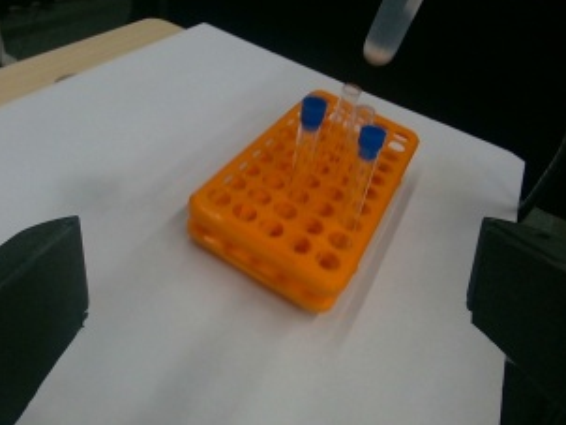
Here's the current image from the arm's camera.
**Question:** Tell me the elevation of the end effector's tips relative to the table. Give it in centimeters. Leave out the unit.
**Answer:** 17.4

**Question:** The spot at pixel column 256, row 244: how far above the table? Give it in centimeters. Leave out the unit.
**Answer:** 4.7

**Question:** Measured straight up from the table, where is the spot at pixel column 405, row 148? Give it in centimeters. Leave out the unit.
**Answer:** 4.7

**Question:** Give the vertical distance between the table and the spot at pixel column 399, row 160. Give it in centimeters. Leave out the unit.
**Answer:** 4.8

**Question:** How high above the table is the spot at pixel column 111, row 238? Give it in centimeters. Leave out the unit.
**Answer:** 0.0

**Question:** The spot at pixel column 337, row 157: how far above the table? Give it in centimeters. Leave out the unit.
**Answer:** 4.8

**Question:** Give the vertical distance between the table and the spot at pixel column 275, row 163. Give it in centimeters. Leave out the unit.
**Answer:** 4.9

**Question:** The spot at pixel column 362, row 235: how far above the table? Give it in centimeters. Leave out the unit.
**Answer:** 4.8

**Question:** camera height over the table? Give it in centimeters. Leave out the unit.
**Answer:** 25.5

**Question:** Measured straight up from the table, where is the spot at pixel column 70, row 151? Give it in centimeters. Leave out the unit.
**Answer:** 0.0

